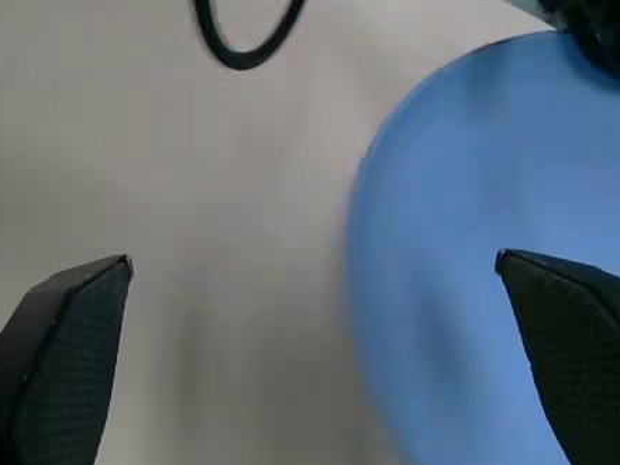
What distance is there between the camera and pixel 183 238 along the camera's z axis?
208 millimetres

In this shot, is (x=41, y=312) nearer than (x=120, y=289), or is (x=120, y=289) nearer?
(x=41, y=312)

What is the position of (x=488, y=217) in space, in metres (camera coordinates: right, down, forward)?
(0.055, -0.005, 0.177)

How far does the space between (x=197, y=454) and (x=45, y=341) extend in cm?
11.8

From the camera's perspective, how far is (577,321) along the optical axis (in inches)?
3.32

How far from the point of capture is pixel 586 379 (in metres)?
0.082

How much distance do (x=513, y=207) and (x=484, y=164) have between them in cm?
1.6

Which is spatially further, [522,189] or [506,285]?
[522,189]

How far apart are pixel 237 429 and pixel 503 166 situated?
12.1cm

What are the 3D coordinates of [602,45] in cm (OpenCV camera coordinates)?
(9.6, -6.2, 19.1)

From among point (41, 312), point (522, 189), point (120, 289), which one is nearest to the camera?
point (41, 312)

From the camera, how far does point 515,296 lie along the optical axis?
0.105m

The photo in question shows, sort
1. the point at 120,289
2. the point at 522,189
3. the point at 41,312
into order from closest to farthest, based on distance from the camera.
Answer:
1. the point at 41,312
2. the point at 120,289
3. the point at 522,189

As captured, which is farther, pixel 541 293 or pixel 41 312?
pixel 541 293

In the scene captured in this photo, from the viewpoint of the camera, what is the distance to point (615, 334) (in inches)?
2.97

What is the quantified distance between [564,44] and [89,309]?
18.3cm

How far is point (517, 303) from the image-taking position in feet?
0.341

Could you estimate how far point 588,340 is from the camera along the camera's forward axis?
0.267 feet

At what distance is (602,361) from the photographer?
0.078 metres

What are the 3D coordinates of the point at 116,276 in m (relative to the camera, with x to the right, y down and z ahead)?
(-0.033, 0.008, 0.092)

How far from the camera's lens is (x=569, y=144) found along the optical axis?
19.2 centimetres

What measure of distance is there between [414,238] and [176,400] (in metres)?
0.091

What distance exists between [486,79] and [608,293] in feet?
0.400
